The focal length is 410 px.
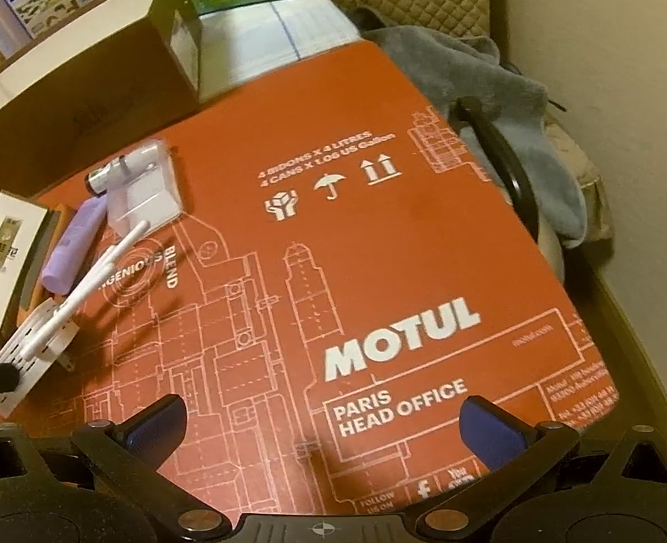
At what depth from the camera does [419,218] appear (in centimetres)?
26.6

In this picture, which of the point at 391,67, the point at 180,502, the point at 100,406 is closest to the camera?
the point at 180,502

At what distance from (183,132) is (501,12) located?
2.712 feet

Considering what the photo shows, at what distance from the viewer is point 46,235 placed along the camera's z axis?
0.33m

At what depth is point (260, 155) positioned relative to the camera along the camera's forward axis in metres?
0.33

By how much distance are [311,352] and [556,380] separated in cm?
13.7

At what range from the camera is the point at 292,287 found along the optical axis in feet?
0.85

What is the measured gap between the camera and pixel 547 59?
2.424 ft

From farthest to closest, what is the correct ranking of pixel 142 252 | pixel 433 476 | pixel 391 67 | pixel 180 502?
pixel 391 67 > pixel 142 252 > pixel 433 476 > pixel 180 502

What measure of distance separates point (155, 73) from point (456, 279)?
32.5cm

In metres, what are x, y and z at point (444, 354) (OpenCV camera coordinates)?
(0.059, 0.044, 0.217)

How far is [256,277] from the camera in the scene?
27.1 centimetres

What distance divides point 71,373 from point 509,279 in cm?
31.0

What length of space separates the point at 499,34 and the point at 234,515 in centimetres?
107.0

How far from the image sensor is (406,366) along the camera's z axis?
8.62 inches

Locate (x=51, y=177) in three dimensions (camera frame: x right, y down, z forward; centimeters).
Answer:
(-32.2, -11.3, 39.8)

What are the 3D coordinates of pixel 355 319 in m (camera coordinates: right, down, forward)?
(0.013, 0.027, 0.240)

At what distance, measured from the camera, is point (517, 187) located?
0.30m

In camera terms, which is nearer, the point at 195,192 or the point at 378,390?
the point at 378,390

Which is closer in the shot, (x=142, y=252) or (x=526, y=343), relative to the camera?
(x=526, y=343)

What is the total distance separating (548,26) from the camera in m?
0.68

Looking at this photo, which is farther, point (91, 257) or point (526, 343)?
point (91, 257)

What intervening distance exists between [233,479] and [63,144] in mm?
379
